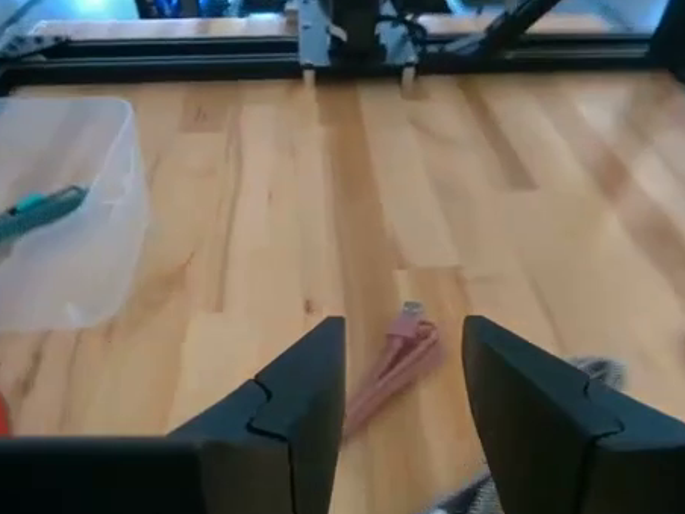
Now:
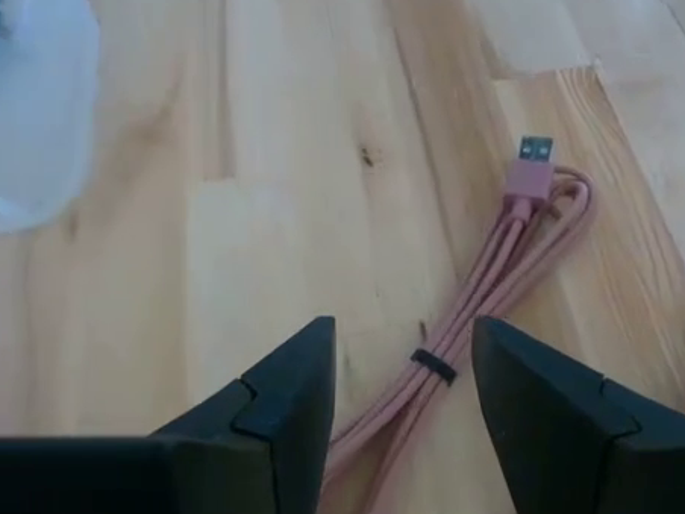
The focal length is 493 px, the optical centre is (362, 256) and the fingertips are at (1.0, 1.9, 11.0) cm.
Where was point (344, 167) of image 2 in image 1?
[293, 312]
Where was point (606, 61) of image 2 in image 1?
[469, 265]
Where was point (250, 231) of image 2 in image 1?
[229, 345]
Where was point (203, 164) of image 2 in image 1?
[205, 302]
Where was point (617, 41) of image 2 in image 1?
[478, 254]
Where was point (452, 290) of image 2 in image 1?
[359, 385]
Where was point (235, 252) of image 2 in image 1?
[217, 357]
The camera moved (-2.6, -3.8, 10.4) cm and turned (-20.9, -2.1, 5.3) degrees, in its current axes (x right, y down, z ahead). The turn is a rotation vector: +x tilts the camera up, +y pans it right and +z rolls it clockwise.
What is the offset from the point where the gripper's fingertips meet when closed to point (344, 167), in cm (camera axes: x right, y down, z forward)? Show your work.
Same point in image 1: (293, 312)
Lens distortion: small
Without the rotation = (293, 312) rotated by (20.9, 2.1, -5.3) degrees = (307, 135)
Parallax in x = 307 - 344 = -37 px
Pixels from centre = 307 - 362 = -55 px
Depth = (focal length * move right - pixels from centre * move ahead) / parallax = (493 * (-2.6) - (-55) * 10.4) / (-37) = (-1281.8 - (-572)) / (-37) = -709.8 / (-37) = 19.2 cm
Right of the camera = (x - centre x) * depth / focal length = (344 - 362) * 19.2 / 493 = -0.7 cm
Down from the camera = (y - centre y) * depth / focal length = (167 - 256) * 19.2 / 493 = -3.5 cm
Offset = (right, down, depth) - fingertips = (-0.7, -3.5, 19.2) - (1.0, 1.9, 11.0) = (-1.7, -5.4, 8.2) cm
Between the fingers? no
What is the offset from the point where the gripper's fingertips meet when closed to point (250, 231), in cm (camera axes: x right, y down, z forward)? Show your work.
Same point in image 1: (229, 345)
Lens distortion: small
Without the rotation = (229, 345) rotated by (20.9, 2.1, -5.3) degrees = (249, 174)
Parallax in y = 174 - 231 = -57 px
Pixels from centre = 174 - 256 = -82 px
Depth = (focal length * move down - pixels from centre * move ahead) / parallax = (493 * (-3.8) - (-82) * 10.4) / (-57) = (-1873.4 - (-852.8)) / (-57) = -1020.6 / (-57) = 17.9 cm
Right of the camera = (x - centre x) * depth / focal length = (250 - 362) * 17.9 / 493 = -4.1 cm
Down from the camera = (y - centre y) * depth / focal length = (231 - 256) * 17.9 / 493 = -0.9 cm
Offset = (right, down, depth) - fingertips = (-4.1, -0.9, 17.9) - (1.0, 1.9, 11.0) = (-5.1, -2.8, 6.9) cm
Between the fingers? no
